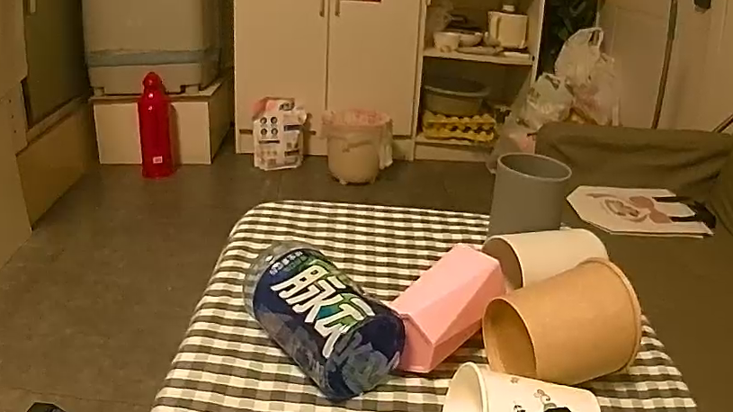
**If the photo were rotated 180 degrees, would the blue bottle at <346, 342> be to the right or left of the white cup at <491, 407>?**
Right

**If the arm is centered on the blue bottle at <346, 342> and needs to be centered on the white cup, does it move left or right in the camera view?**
Right

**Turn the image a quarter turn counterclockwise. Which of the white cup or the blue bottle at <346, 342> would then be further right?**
The white cup

